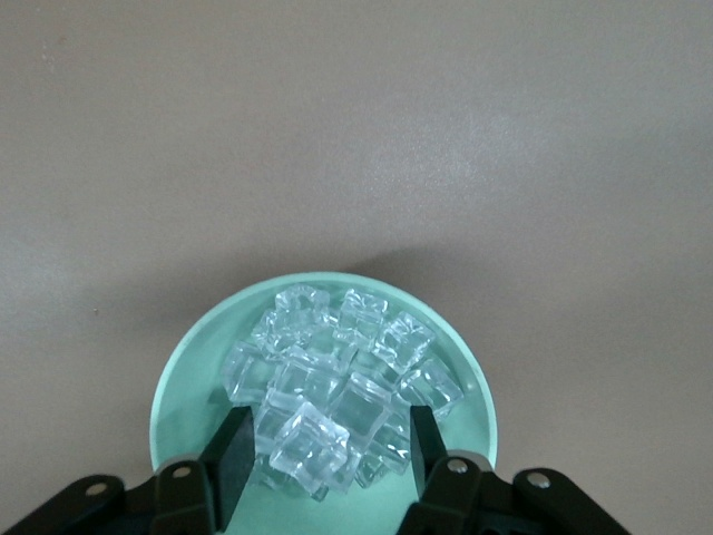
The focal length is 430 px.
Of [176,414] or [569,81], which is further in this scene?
[569,81]

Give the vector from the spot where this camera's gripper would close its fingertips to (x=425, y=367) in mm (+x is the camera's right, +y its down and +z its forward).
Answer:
(38, -19, 17)

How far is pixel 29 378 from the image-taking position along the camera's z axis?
0.719 feet

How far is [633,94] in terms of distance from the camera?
200 mm

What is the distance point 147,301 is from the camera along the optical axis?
215 millimetres

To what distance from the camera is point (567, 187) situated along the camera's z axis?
0.672 ft

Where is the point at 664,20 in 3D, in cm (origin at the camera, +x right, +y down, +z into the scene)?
(14.0, -11.4, 19.6)

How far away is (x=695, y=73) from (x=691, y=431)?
0.175m

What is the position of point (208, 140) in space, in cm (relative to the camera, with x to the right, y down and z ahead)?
(-7.2, -6.1, 20.6)

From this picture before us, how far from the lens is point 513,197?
206mm

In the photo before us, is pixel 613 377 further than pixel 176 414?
Yes

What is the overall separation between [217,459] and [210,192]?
131mm

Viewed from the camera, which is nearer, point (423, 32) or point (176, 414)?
point (176, 414)

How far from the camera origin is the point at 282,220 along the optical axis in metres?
0.209

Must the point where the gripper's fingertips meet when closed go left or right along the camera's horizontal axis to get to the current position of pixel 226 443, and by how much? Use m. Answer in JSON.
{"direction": "left", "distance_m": 0.029}

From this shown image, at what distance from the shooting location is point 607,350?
8.38 inches

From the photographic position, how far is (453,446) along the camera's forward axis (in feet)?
0.602

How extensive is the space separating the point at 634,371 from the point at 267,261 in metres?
0.191

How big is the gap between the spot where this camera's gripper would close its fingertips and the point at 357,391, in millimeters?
30

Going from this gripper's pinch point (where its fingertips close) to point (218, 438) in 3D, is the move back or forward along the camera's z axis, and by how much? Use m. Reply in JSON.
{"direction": "back", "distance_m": 0.033}

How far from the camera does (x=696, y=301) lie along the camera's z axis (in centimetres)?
20.9

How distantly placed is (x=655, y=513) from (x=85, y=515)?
259 mm

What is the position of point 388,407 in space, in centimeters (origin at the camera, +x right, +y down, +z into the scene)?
(1.3, 6.2, 19.4)

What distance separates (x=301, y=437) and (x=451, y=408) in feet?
0.224

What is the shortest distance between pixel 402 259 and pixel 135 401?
0.508 feet
